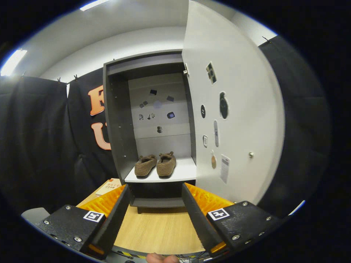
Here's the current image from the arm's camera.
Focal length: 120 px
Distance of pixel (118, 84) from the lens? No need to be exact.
53 centimetres
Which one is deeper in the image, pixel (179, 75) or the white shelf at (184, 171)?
Pixel (179, 75)
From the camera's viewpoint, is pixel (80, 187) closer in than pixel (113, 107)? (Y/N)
N
